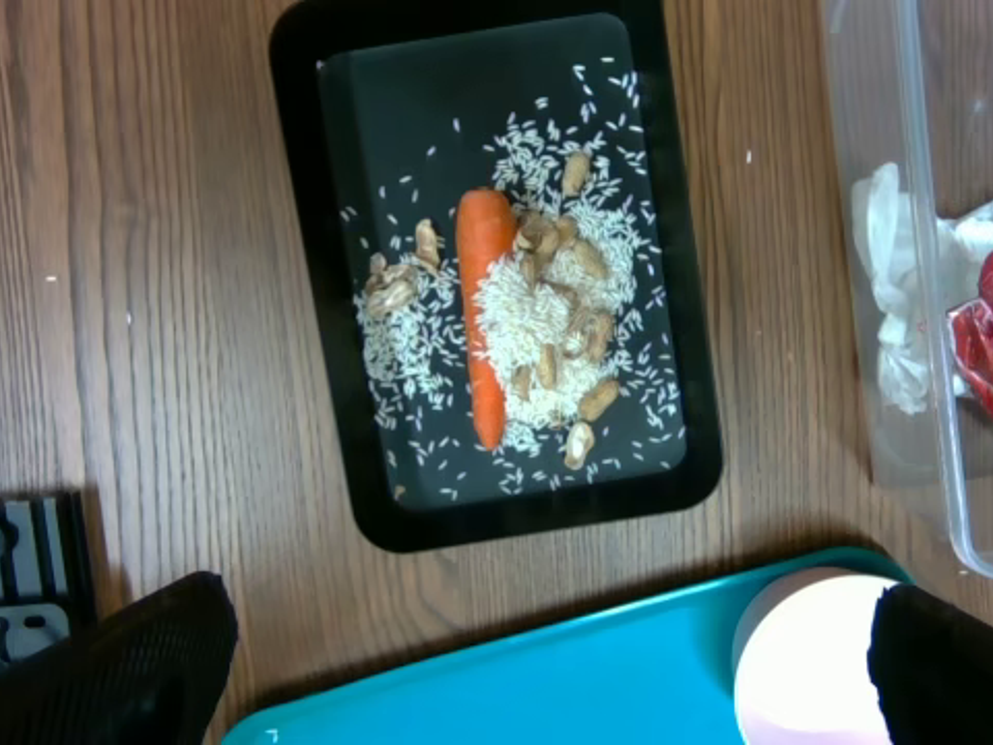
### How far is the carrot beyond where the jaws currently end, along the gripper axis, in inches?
approx. 10.2 inches

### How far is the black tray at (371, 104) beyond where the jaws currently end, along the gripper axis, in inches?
approx. 12.0 inches

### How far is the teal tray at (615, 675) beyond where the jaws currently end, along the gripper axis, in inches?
approx. 7.7 inches

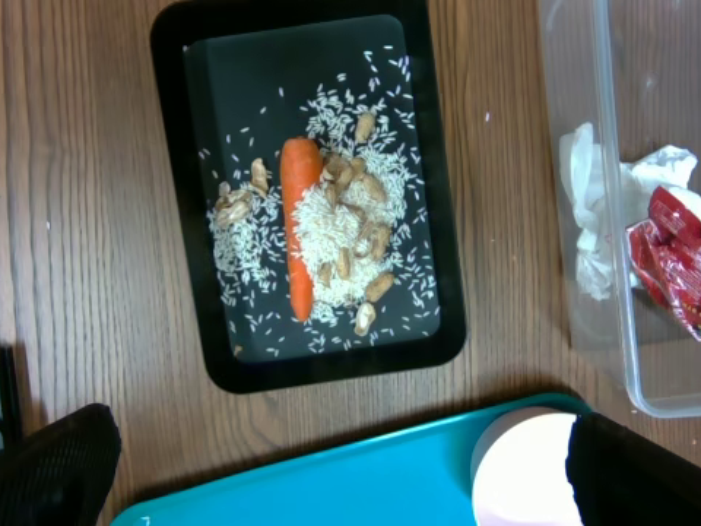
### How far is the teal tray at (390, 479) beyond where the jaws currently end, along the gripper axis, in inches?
approx. 7.7 inches

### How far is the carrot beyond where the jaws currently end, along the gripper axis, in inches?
approx. 10.1 inches

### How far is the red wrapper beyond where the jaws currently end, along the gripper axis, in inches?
approx. 7.8 inches

